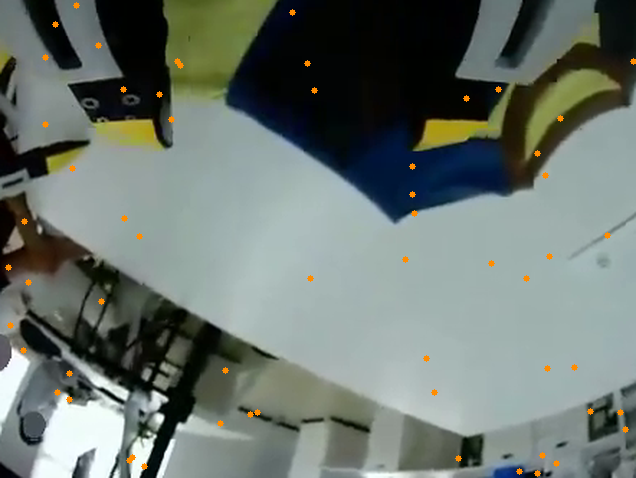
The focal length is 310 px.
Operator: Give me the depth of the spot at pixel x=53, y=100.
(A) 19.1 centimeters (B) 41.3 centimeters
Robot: (A) 19.1 centimeters
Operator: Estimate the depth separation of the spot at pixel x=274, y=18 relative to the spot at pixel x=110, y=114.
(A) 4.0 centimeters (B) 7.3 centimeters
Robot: (B) 7.3 centimeters
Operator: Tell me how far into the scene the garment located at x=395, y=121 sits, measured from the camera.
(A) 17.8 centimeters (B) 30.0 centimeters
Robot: (A) 17.8 centimeters
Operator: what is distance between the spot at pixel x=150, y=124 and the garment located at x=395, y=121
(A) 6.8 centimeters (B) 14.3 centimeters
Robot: (B) 14.3 centimeters
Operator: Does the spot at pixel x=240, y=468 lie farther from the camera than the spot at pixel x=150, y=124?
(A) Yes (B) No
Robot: (A) Yes
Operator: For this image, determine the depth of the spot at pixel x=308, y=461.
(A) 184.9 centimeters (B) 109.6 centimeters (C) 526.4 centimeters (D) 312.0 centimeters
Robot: (D) 312.0 centimeters
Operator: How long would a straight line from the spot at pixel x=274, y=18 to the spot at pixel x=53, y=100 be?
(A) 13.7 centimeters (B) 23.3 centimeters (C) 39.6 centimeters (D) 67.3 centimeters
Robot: (B) 23.3 centimeters
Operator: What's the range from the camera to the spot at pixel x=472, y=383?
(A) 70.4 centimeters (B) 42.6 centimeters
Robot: (B) 42.6 centimeters
